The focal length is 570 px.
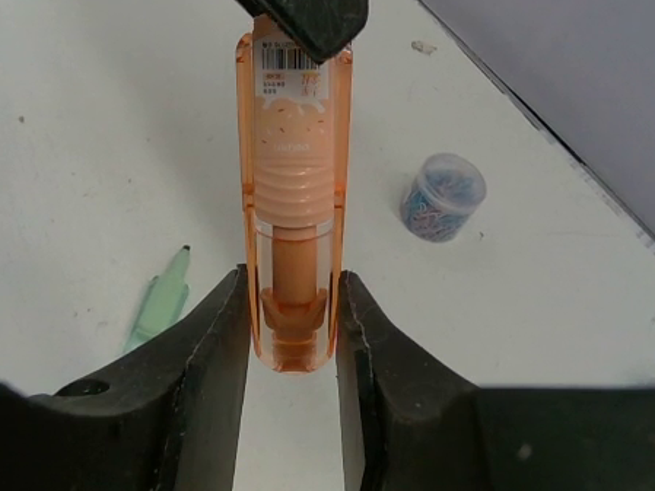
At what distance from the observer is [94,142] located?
1.531ft

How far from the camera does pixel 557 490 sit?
31 millimetres

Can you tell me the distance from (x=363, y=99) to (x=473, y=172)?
156 millimetres

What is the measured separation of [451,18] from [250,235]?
684 mm

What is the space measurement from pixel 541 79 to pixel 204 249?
450mm

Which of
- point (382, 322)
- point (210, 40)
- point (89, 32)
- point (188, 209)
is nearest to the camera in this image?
point (382, 322)

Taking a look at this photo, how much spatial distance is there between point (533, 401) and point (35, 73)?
1.817ft

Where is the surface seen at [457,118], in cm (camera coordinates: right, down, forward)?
(13.9, -13.6, 60.8)

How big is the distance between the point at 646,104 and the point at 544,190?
131 mm

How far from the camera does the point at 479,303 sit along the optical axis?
480 mm

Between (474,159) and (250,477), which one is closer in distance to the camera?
(250,477)

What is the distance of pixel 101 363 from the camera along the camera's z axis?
14.65 inches

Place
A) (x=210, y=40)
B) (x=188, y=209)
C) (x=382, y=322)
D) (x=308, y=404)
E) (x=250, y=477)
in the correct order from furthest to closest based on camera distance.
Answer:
1. (x=210, y=40)
2. (x=188, y=209)
3. (x=308, y=404)
4. (x=250, y=477)
5. (x=382, y=322)

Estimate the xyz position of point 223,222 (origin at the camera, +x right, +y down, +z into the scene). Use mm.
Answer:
(-83, -19, 457)

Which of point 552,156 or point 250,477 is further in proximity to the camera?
point 552,156

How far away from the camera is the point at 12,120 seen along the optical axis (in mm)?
457

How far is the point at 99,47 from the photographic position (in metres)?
0.527

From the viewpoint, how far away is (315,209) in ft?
0.429

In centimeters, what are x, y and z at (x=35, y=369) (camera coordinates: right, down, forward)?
(-18.4, 7.8, 35.9)

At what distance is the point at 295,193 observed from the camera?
12.9 centimetres

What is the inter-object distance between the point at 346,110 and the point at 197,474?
82mm

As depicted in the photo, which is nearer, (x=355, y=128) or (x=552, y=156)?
(x=355, y=128)

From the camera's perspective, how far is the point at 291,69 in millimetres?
122
